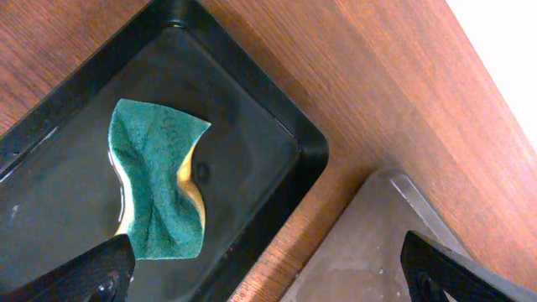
I need to line up with the sponge at (155, 133). How far sideways? Tell me briefly.
Answer:
Maybe 0.082 m left.
Camera-to-sponge at (155, 133) range? Tell me briefly.
Answer:
Close to 0.198 m.
